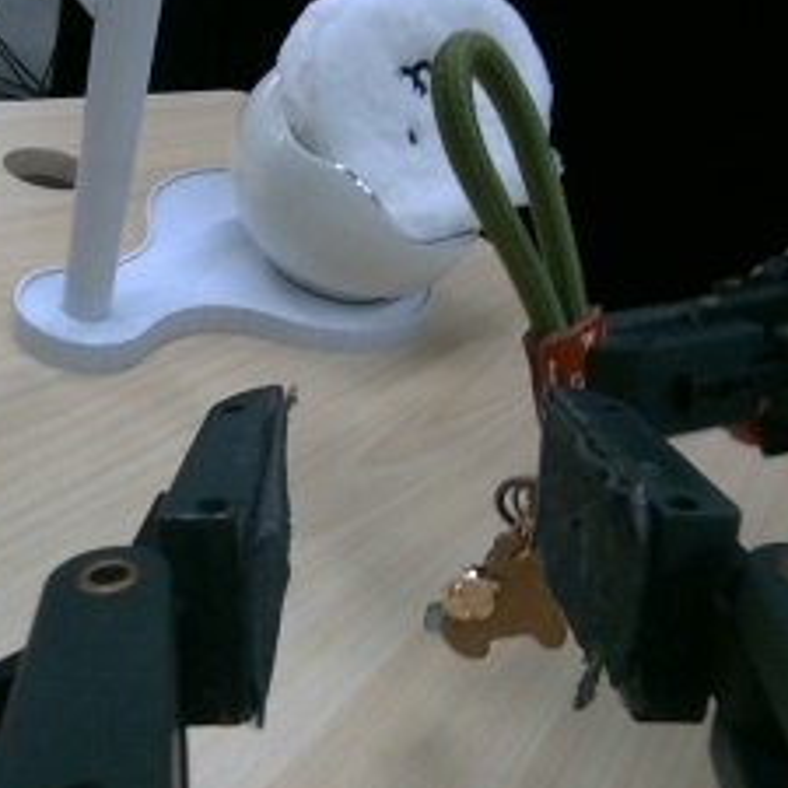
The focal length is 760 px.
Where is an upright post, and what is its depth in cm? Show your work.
Location: (113, 131)
Edge pixels: (81, 139), (136, 149)
Apparent size = √((136 - 81)² + (149 - 139)²) = 56 px
Actual size ≈ 1.9 cm
Distance = focal length × actual size / apparent size = 760 × 1.9 / 56 = 25.8 cm
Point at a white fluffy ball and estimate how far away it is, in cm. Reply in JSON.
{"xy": [386, 92], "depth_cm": 35.3}
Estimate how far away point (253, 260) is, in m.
0.400
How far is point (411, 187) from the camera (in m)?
0.363
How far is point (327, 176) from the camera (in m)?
0.334
